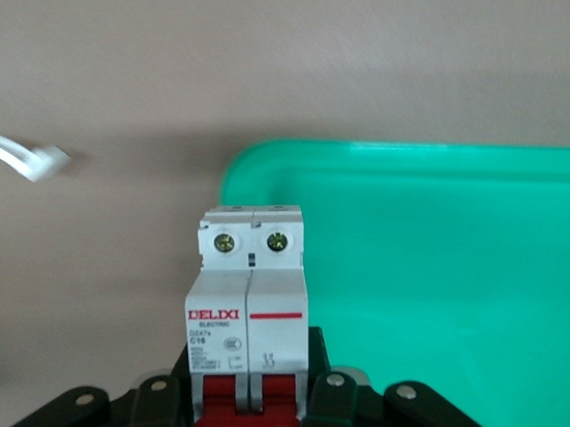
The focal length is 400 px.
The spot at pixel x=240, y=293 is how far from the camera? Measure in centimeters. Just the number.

12.2

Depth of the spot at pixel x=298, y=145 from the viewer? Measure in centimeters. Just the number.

23.9

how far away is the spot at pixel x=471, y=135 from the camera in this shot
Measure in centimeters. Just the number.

24.5

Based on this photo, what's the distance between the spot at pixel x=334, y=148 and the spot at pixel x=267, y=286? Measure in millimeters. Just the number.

132

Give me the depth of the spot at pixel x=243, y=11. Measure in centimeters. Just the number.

23.2

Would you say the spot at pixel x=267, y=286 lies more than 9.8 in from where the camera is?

No.

